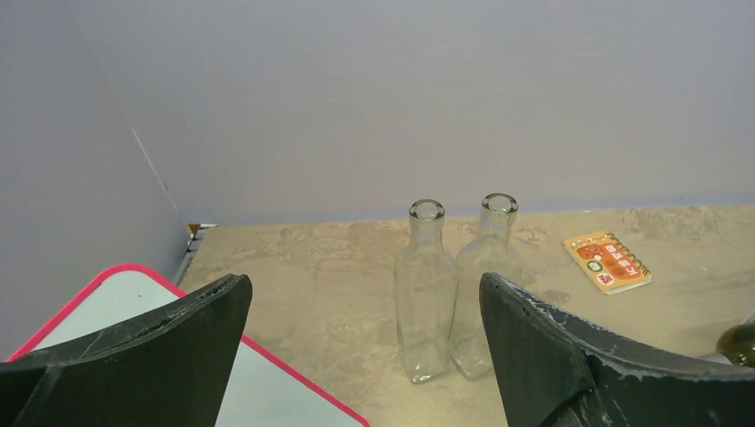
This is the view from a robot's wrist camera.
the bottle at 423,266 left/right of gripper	Right
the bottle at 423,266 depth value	34 cm
